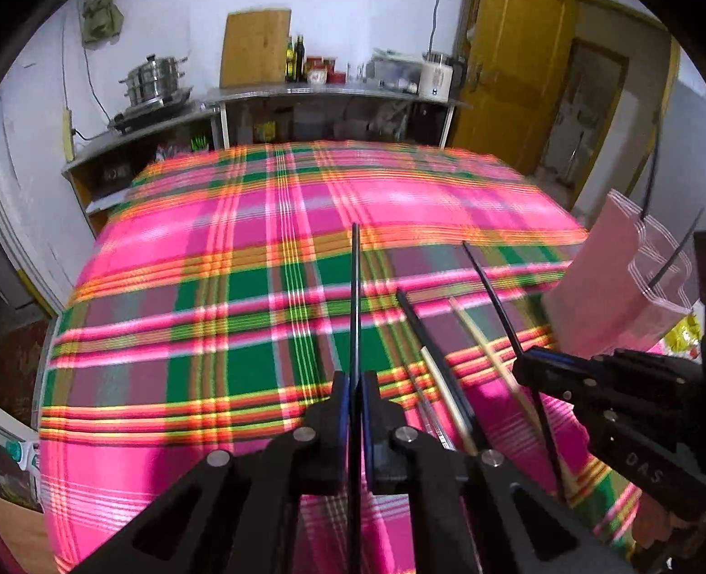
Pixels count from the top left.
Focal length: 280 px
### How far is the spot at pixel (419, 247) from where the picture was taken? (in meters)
Looks like 0.266 meters.

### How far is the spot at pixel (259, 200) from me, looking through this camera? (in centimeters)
Depth: 30.7 centimeters.

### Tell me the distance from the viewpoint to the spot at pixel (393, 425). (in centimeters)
The spot at pixel (393, 425) sits about 8.1 centimeters away.

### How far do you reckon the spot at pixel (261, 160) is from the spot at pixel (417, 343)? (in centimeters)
Somewhere around 36.4 centimeters.

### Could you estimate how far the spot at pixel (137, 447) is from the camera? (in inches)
4.7 inches, roughly.

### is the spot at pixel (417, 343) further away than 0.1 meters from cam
Yes

